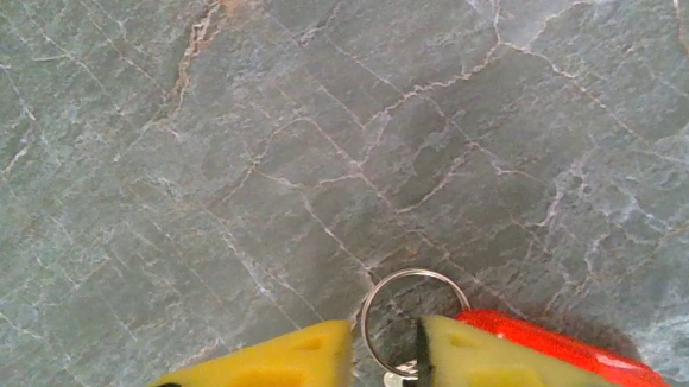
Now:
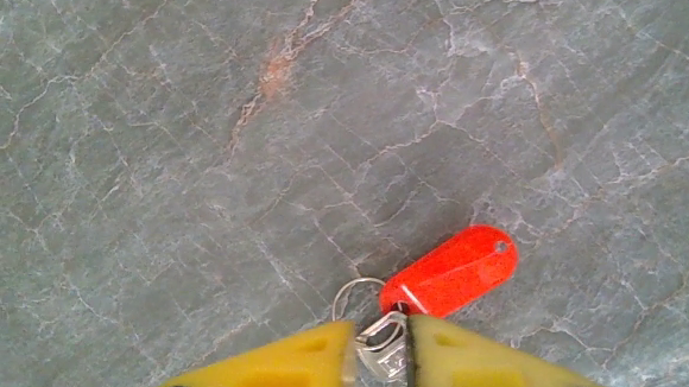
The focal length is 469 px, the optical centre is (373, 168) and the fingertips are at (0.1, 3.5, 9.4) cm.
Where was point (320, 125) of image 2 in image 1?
[310, 53]
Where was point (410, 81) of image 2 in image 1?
out of view
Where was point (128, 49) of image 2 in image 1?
out of view
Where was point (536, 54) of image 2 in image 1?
out of view
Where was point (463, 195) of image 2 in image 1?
[540, 165]
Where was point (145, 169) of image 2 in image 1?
[60, 125]
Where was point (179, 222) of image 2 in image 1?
[112, 202]
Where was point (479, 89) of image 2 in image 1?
out of view
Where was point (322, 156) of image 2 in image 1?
[314, 103]
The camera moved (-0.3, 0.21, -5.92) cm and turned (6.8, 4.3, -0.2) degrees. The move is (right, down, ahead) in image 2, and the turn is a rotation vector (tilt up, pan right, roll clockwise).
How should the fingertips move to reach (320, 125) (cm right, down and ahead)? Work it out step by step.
Same point in image 1: (310, 53)
Lens distortion: small
With the camera's turn undone = (310, 53) rotated by (-6.8, -4.3, 0.2) degrees = (276, 109)
Disparity in x = 276 - 320 = -44 px
Pixels from centre = 276 - 373 = -97 px
Depth = (focal length × move right - pixels from centre × move ahead) / disparity = (469 × (-0.3) - (-97) × (-5.92)) / (-44) = (-140.7 - 574.24) / (-44) = -714.94 / (-44) = 16.2 cm
Right of the camera = (x - centre x) × depth / focal length = (320 - 373) × 16.2 / 469 = -1.8 cm
Down from the camera = (y - centre y) × depth / focal length = (125 - 168) × 16.2 / 469 = -1.5 cm
Offset = (right, down, depth) - fingertips = (-1.8, -1.5, 16.2) - (0.1, 3.5, 9.4) = (-1.9, -5.0, 6.8) cm
Would closing now pinch that exact spot? no
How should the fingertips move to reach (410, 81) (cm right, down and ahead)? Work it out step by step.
Same point in image 1: out of view, so can't triangulate
Depth by eye ≈ 16.0 cm
Right of the camera = (x - centre x) × depth / focal length = (410 - 373) × 16.0 / 469 = 1.3 cm
Down from the camera = (y - centre y) × depth / focal length = (81 - 168) × 16.0 / 469 = -3.0 cm
Offset = (right, down, depth) - fingertips = (1.3, -3.0, 16.0) - (0.1, 3.5, 9.4) = (1.2, -6.5, 6.6) cm
Would closing now pinch that exact spot? no
